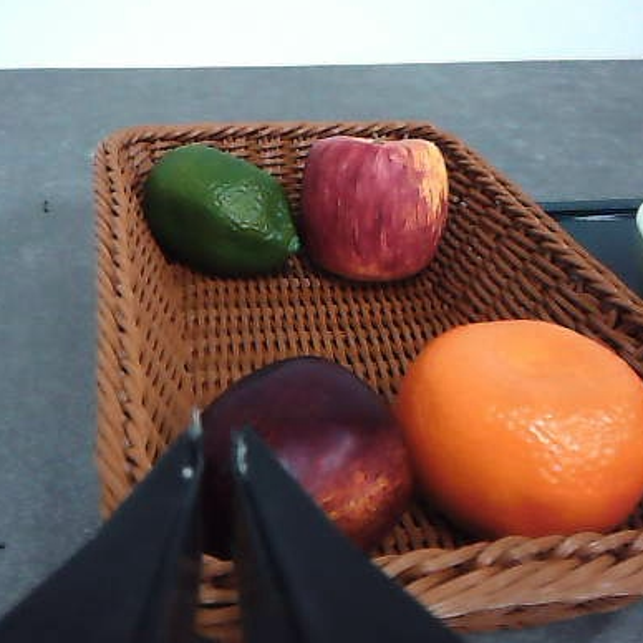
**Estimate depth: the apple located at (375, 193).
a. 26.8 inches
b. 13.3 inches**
b

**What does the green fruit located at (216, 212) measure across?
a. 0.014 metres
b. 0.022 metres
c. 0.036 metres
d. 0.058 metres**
d

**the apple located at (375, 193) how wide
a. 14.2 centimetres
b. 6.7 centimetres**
b

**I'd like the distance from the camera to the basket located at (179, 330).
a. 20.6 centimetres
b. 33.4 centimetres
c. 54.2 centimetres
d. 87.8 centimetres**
b

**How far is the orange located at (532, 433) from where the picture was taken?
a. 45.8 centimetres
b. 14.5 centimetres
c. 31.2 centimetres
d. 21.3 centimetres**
d

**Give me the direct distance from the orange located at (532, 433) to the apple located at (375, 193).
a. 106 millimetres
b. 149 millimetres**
b

